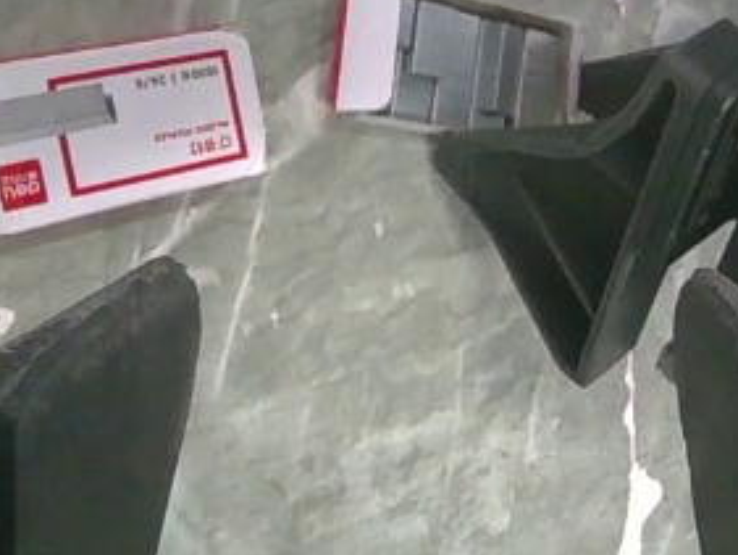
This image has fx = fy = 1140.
| the surface at x=374, y=543 distance from viewpoint | 32.8 centimetres |
| depth reading for the surface at x=337, y=482 | 32.0 centimetres |
| farther of the surface at x=458, y=466 and the surface at x=87, y=330 | the surface at x=458, y=466 |
| Euclidean distance the surface at x=458, y=466 to the surface at x=500, y=485 | 1.7 centimetres |
| distance camera to the surface at x=500, y=485 | 34.8 centimetres |
| the surface at x=623, y=203 to the surface at x=101, y=461 depth separation | 13.7 centimetres |
| the surface at x=623, y=203 to the surface at x=337, y=482 dist | 11.7 centimetres |
| spatial distance the surface at x=101, y=461 to the surface at x=87, y=330 | 1.3 centimetres |
